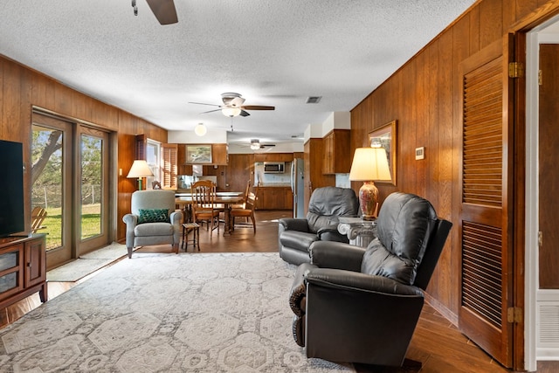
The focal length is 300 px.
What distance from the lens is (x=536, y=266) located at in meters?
1.88

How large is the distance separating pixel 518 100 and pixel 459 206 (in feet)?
2.92

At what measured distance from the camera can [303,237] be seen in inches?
148

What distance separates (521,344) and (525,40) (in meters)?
1.90

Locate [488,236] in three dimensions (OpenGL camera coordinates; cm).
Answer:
(145, -35, -210)

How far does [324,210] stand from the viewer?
4293 millimetres

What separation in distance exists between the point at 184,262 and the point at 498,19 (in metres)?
4.29

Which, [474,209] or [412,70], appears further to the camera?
[412,70]

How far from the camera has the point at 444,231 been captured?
174 cm

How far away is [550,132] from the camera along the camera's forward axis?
2.10 metres

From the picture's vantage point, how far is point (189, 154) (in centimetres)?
842

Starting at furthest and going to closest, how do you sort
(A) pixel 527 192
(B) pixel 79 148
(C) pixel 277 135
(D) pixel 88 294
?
(C) pixel 277 135 > (B) pixel 79 148 > (D) pixel 88 294 > (A) pixel 527 192

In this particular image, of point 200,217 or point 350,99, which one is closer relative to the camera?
point 350,99

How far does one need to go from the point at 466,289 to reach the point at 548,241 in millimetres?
631

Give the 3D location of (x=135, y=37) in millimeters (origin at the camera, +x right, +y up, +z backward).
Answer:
(-1330, 1382, -2791)

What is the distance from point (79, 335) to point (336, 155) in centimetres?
481

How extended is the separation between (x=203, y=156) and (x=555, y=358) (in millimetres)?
7737

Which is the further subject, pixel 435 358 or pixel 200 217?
pixel 200 217

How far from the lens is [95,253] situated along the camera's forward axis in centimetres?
488

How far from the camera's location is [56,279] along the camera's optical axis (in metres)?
3.61

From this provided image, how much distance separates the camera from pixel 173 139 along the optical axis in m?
8.34

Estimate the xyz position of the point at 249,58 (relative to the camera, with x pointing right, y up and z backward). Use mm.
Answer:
(-329, 1403, -3295)

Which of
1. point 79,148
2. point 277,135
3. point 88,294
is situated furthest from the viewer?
point 277,135
